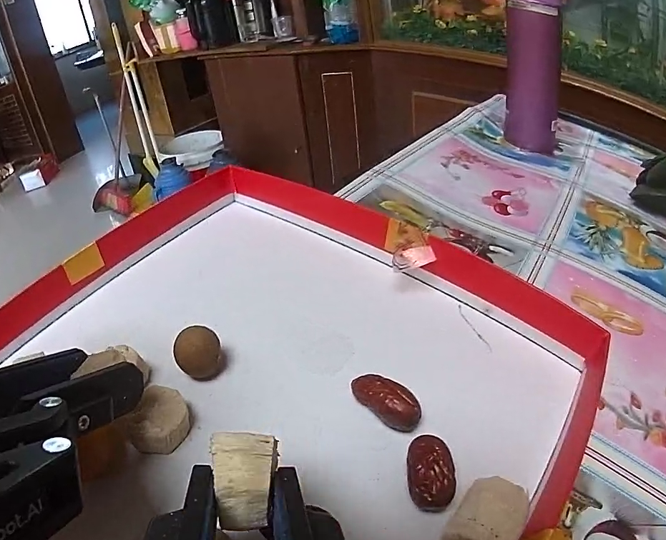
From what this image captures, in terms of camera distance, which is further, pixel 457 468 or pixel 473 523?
pixel 457 468

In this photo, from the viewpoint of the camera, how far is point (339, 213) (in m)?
0.27

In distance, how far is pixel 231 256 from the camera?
0.26 m

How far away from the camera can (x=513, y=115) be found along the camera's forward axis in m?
0.45

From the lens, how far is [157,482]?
0.14m

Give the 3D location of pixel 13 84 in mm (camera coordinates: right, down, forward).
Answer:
(-2419, -1698, 2675)

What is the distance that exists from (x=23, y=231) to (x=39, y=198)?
488 mm

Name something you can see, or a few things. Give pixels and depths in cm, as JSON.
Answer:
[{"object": "brown round fruit", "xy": [198, 351], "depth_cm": 17.6}, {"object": "purple flask", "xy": [531, 48], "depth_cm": 39.3}, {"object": "pale wedge", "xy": [242, 473], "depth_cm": 10.5}]

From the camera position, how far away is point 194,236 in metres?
0.28

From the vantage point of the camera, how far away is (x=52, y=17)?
3.73 m

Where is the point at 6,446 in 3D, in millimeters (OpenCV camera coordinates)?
(-78, 40, 78)

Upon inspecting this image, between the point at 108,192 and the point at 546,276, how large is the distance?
7.180 ft

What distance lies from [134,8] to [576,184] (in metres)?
1.86

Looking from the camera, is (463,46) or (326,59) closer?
(463,46)

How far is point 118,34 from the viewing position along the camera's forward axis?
1590 millimetres

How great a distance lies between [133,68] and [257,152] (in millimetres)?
739

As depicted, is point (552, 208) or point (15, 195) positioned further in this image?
point (15, 195)

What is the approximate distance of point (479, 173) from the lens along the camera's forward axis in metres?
0.39
